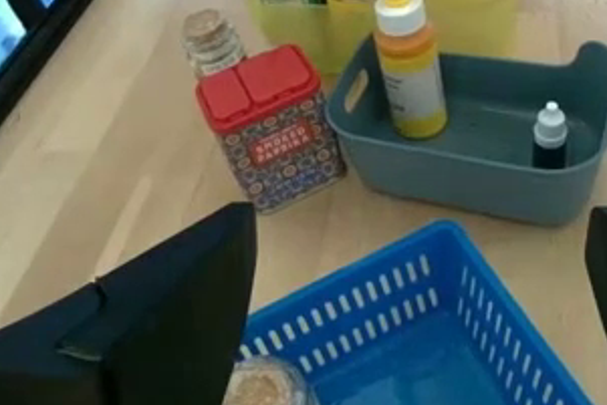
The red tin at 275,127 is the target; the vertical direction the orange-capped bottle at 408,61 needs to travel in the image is down.
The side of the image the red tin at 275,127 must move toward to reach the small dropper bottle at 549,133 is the right.
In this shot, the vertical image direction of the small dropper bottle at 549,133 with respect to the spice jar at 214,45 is down.
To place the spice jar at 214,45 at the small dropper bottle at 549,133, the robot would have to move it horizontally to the right in the image.
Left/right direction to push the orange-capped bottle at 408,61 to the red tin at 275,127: left.
